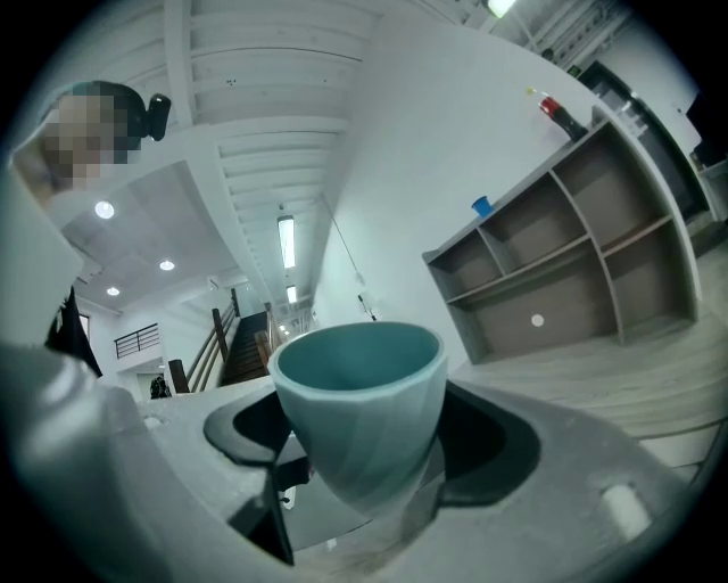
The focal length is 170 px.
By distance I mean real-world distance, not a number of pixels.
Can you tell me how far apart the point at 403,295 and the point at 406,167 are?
87.5 cm

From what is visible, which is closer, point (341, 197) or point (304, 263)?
point (341, 197)

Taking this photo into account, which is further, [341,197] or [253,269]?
[253,269]

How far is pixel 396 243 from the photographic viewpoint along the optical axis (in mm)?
1194

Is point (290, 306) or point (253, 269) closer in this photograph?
point (253, 269)

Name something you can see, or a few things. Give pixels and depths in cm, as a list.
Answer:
- pale teal cup (357, 399): 5.0 cm

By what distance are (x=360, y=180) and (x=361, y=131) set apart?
413 mm

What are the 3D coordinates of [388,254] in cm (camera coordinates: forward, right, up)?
(130.7, 18.0, 28.4)

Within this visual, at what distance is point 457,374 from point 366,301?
3.181 ft

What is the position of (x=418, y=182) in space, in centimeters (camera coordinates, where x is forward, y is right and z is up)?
(86.2, 30.0, 61.7)

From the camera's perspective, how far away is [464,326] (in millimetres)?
766

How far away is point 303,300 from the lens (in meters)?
4.640

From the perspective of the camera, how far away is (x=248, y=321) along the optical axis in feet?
15.458

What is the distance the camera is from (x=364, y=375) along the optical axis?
109 millimetres

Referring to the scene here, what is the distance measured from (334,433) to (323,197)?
8.122 feet

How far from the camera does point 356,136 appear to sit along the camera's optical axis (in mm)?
1158

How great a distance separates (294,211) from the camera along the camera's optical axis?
2.160 metres

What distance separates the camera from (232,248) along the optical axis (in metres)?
1.925
